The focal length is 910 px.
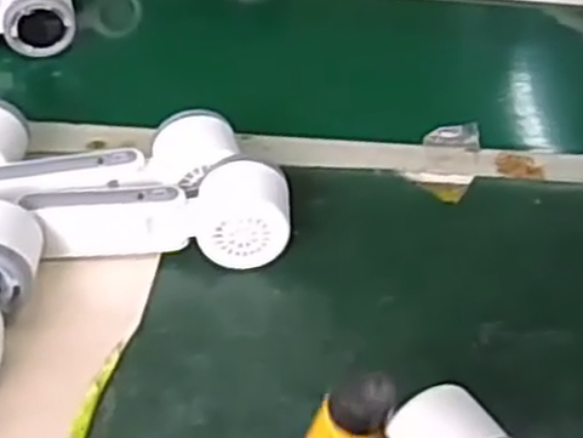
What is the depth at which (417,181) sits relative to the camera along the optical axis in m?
0.685

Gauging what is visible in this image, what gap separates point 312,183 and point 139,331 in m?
0.179

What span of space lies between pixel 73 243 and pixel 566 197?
0.348m

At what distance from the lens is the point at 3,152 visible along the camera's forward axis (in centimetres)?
63.7

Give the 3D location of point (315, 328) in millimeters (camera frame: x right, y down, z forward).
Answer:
(17, 66, 583)

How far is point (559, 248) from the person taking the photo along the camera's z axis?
619 millimetres

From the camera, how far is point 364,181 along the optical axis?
68.4 centimetres

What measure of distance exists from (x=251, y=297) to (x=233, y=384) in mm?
69

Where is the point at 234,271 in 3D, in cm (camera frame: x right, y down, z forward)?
(-3.5, 3.2, 61.7)

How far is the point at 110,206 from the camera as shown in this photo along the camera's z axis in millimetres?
599

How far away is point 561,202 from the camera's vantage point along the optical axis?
2.171 feet

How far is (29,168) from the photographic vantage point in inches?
24.87

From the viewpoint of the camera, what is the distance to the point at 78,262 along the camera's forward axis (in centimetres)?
61.3

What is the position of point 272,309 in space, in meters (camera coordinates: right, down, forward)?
(-0.010, 0.055, 0.589)

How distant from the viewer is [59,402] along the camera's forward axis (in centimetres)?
52.9
